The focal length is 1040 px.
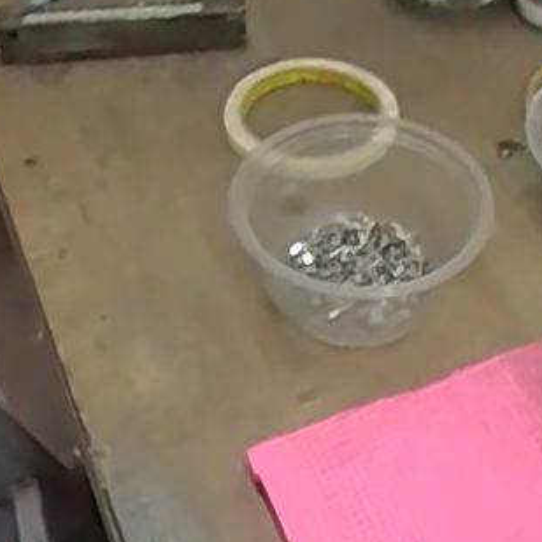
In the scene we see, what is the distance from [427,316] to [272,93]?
183mm

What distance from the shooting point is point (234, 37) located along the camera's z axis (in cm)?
62.5

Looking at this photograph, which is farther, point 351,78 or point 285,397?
point 351,78

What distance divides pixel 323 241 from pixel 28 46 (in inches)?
9.07

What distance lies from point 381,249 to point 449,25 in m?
0.20

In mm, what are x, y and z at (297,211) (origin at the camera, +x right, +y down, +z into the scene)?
(14, -31, 542)

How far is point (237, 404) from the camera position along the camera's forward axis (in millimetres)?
465

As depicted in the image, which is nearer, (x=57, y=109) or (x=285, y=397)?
(x=285, y=397)

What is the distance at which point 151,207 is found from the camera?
1.808 ft

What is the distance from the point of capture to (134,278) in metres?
0.51

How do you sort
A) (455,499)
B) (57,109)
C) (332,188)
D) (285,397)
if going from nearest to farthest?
(455,499), (285,397), (332,188), (57,109)

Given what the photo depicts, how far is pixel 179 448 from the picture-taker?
453 millimetres

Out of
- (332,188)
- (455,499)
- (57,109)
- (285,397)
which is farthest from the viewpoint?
(57,109)

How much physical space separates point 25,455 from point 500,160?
618 mm

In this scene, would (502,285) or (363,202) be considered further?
(363,202)

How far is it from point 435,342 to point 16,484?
26.72 inches

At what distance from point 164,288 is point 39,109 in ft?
0.55

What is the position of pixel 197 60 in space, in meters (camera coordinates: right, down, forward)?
(-0.045, -0.128, 0.629)

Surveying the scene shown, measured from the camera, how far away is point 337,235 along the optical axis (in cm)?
51.7

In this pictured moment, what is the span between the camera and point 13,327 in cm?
133.5

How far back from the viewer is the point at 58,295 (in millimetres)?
502

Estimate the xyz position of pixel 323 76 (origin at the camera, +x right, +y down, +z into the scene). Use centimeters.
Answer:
(3.1, -11.4, 60.2)

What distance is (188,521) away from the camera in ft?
1.41
